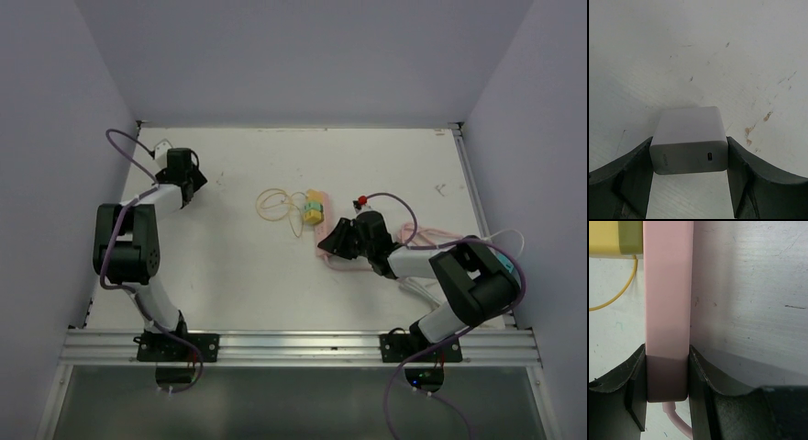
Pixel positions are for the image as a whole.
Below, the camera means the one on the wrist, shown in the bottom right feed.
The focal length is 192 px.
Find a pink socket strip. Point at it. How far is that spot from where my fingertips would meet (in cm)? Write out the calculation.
Where the fingertips would meet: at (668, 349), depth ≈ 14.9 cm
Pink socket strip: at (668, 279), depth ≈ 10.4 cm
Forward = object depth - fingertip depth = 10.4 - 14.9 = -4.5 cm
Right of the fingertips ≈ 0.1 cm
Down from the fingertips ≈ -4.3 cm
Distance = √(forward² + right² + down²) = √((-4.5)² + 0.1² + (-4.3)²) = 6.2 cm
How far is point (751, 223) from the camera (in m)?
0.106
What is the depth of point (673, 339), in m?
0.112
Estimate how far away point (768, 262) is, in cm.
10.4
